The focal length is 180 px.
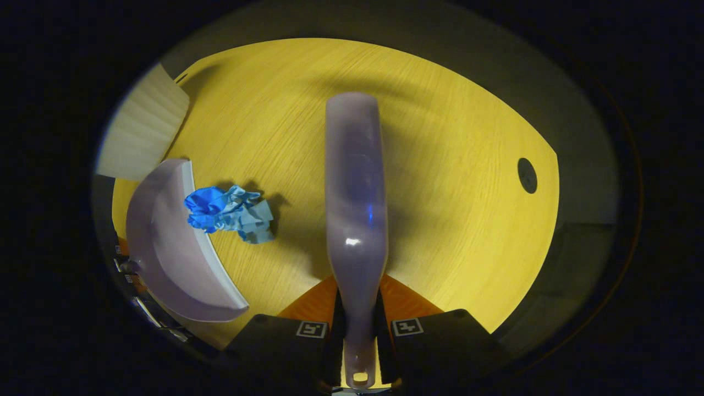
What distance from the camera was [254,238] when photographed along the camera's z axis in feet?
0.433

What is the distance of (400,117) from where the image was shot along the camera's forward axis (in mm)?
148

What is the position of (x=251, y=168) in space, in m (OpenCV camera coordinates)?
(-0.095, -0.036, 0.142)

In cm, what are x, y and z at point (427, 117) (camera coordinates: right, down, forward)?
(7.5, -9.7, 14.9)

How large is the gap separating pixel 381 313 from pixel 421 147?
151 millimetres

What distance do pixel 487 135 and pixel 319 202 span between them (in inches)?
8.22

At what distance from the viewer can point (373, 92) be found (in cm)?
15.0

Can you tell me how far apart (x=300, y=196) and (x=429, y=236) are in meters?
0.118

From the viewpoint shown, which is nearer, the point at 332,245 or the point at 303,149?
the point at 332,245

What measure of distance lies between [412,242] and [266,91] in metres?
0.240

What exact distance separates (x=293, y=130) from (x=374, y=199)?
0.113 m

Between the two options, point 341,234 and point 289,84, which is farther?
point 289,84

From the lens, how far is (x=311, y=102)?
14.7 centimetres

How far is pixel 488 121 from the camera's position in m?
0.150

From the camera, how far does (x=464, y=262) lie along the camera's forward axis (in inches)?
5.56

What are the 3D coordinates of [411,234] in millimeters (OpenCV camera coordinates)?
(50, 31, 142)

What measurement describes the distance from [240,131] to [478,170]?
0.838 ft

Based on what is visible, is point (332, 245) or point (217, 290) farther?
point (217, 290)

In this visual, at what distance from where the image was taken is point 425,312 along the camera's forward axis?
69mm

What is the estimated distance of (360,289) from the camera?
0.093m

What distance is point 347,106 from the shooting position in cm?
9.0
